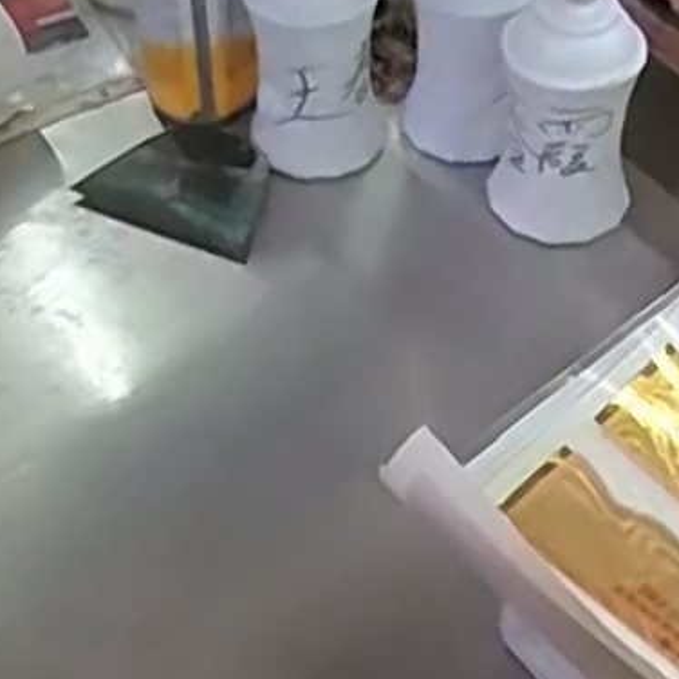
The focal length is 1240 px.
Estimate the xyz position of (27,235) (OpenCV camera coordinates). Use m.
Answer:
(-0.131, -0.045, 0.534)

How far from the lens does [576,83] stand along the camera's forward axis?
1.505 ft

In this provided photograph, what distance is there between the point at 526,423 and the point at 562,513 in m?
0.031

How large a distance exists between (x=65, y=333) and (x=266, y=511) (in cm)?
10.9

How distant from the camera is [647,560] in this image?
1.149ft

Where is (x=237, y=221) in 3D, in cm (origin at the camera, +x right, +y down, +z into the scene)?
(-4.3, -5.0, 52.7)

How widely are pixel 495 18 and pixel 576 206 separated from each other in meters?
0.086

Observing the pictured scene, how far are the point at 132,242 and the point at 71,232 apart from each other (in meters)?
0.029

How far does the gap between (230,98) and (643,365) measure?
0.861ft

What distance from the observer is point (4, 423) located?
0.480 metres

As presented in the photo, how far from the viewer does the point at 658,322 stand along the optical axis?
38.7 centimetres

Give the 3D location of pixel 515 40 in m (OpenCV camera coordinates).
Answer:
(0.067, -0.114, 0.464)

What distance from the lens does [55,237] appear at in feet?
1.744

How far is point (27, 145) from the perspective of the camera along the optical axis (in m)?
0.574

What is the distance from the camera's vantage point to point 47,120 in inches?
22.83

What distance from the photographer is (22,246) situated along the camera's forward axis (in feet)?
1.738

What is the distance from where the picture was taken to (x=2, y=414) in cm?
47.8
